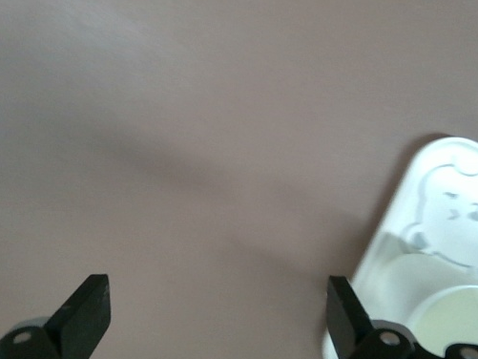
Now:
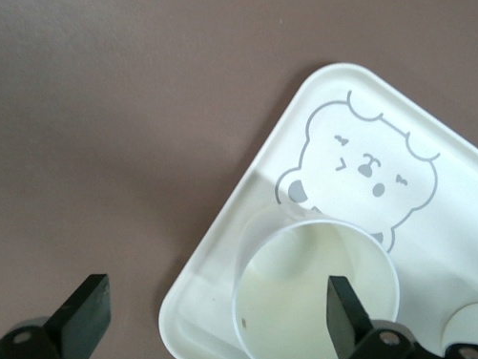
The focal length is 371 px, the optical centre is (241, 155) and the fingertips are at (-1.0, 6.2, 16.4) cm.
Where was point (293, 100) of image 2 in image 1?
[407, 171]
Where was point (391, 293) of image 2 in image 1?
out of view
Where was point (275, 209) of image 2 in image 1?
[405, 260]
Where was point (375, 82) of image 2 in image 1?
[475, 147]
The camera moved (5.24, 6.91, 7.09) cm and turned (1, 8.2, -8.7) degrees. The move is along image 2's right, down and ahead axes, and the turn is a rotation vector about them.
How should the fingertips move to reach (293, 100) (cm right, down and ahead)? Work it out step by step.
Same point in image 1: (407, 171)
Lens distortion: small
Corrected for the turn = (407, 171) rotated by (-1, -8.2, 8.7) degrees = (343, 196)
Shift in y = 196 - 100 = 96 px
Pixels from centre = 196 - 155 = 41 px
Depth = (focal length * move down - pixels from centre * move ahead) / shift = (371 * 6.91 - 41 * 7.09) / 96 = (2563.61 - 290.69) / 96 = 2272.92 / 96 = 23.7 cm
Right of the camera = (x - centre x) * depth / focal length = (293 - 241) * 23.7 / 371 = 3.3 cm
Down from the camera = (y - centre y) * depth / focal length = (100 - 155) * 23.7 / 371 = -3.5 cm
Offset = (right, down, depth) - fingertips = (3.3, -3.5, 23.7) - (-1.0, 6.2, 16.4) = (4.3, -9.7, 7.3) cm
Would the fingertips close on that exact spot? no
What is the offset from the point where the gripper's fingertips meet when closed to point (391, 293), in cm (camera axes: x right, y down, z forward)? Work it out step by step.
Same point in image 1: out of view, so can't triangulate
Estimated depth ~ 18.6 cm
Right of the camera = (x - centre x) * depth / focal length = (391 - 241) * 18.6 / 371 = 7.5 cm
Down from the camera = (y - centre y) * depth / focal length = (293 - 155) * 18.6 / 371 = 6.9 cm
Offset = (right, down, depth) - fingertips = (7.5, 6.9, 18.6) - (-1.0, 6.2, 16.4) = (8.5, 0.7, 2.2) cm
Would the fingertips close on that exact spot? no
